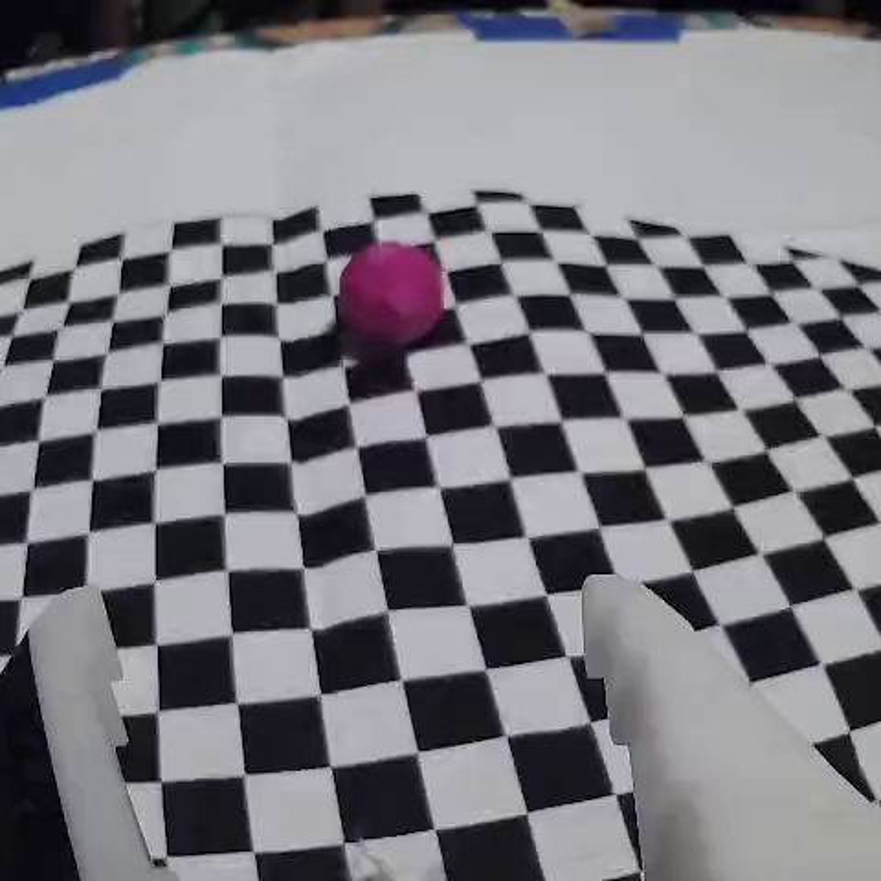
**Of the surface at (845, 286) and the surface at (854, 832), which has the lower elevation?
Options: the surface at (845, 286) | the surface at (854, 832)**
the surface at (845, 286)

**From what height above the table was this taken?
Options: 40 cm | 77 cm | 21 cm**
21 cm

